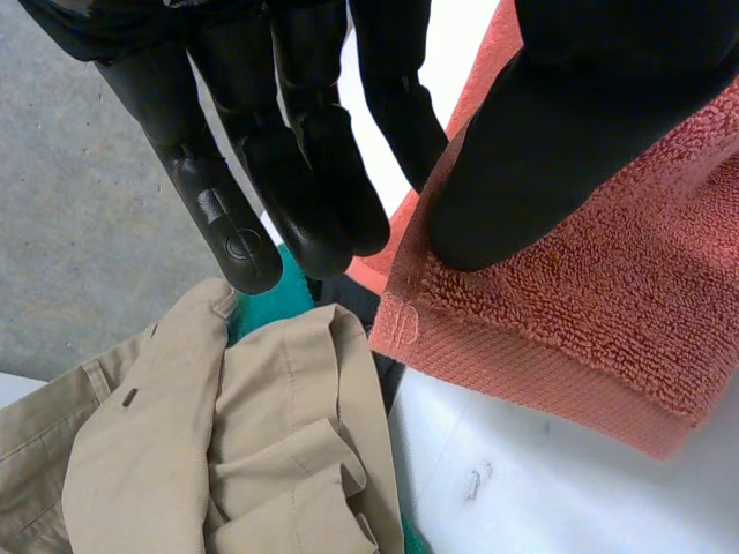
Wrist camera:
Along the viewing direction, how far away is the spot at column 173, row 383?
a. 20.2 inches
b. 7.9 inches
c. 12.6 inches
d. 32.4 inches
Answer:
c
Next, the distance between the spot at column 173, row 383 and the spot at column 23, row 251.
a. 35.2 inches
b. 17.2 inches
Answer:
b
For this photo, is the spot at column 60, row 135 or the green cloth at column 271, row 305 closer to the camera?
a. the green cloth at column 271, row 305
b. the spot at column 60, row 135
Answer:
a
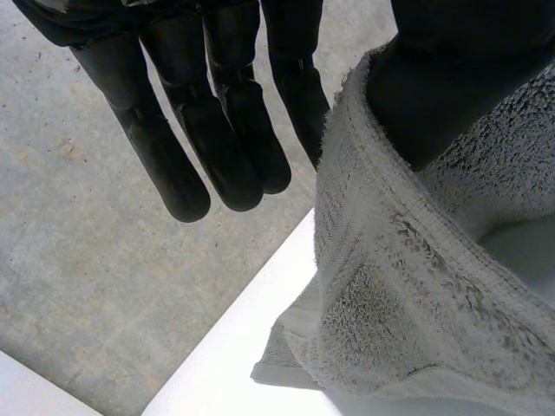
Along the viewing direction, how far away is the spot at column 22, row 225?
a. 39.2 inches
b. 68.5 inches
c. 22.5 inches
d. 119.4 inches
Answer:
c
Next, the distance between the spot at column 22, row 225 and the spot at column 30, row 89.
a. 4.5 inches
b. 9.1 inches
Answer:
b
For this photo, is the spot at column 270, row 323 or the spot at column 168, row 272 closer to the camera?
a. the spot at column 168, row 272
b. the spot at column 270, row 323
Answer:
b
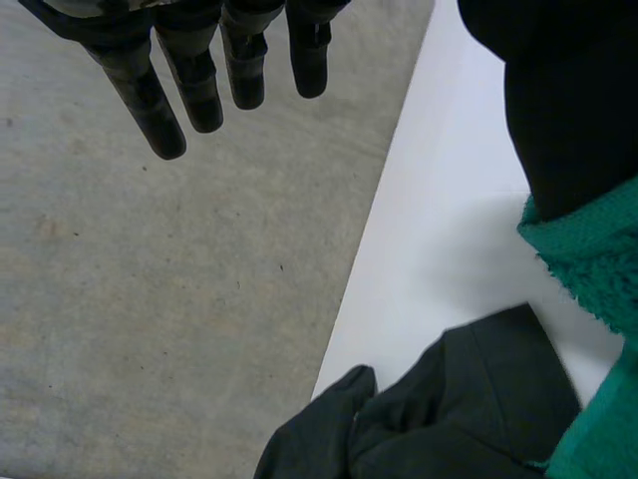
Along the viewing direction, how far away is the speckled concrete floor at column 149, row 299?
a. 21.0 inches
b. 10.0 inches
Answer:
a
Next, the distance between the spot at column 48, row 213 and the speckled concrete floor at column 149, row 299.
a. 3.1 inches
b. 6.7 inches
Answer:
b
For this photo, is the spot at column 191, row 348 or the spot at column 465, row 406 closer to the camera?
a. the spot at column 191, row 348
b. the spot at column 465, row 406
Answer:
b
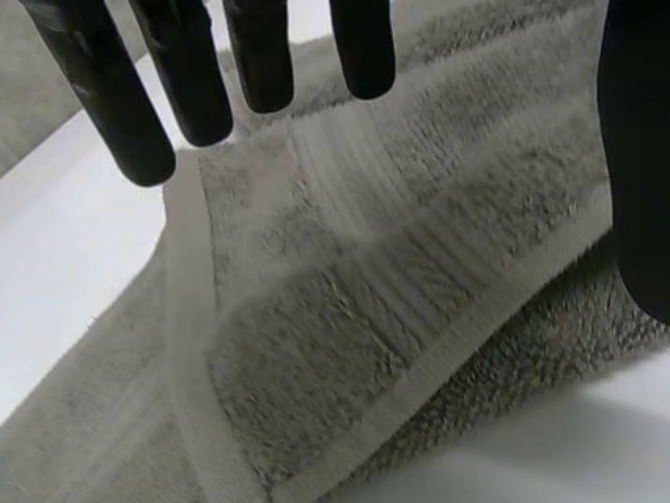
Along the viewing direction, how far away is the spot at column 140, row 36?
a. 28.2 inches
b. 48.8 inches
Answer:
a
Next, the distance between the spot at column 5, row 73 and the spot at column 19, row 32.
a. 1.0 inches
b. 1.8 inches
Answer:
b
